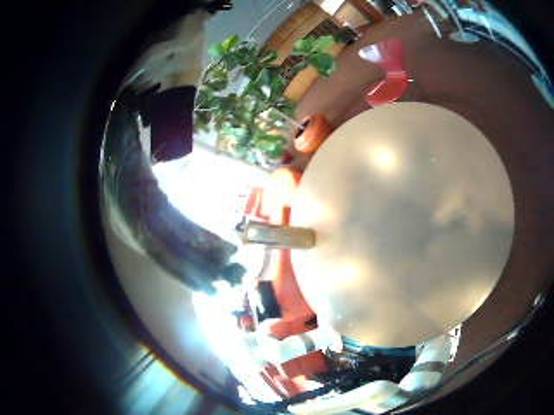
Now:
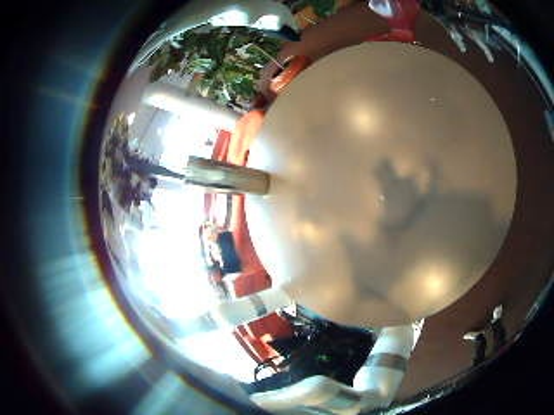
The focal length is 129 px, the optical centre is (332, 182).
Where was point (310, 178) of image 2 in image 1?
[350, 231]
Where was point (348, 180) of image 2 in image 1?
[381, 229]
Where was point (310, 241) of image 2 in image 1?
[355, 282]
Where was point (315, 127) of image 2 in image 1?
[347, 188]
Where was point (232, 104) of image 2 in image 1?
[260, 162]
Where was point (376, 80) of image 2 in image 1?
[386, 143]
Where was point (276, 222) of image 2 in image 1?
[323, 269]
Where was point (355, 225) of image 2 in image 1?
[392, 263]
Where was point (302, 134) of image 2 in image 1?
[337, 195]
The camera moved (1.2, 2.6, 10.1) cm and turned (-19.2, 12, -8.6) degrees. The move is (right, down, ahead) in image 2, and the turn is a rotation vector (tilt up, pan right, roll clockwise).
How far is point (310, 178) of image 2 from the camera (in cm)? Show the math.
Match in image 1: (350, 231)
Lens distortion: small
With the camera's turn undone = (350, 231) rotated by (19.2, -12, 8.6) degrees = (319, 186)
Disparity in x = 319 − 310 = 9 px, too small to triangulate
Depth by eye ≈ 33.2 cm
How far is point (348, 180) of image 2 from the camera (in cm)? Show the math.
Match in image 1: (381, 229)
Lens distortion: small
With the camera's turn undone = (381, 229) rotated by (19.2, -12, 8.6) degrees = (346, 187)
Disparity in y = 187 − 180 = 7 px, too small to triangulate
Depth by eye ≈ 27.3 cm
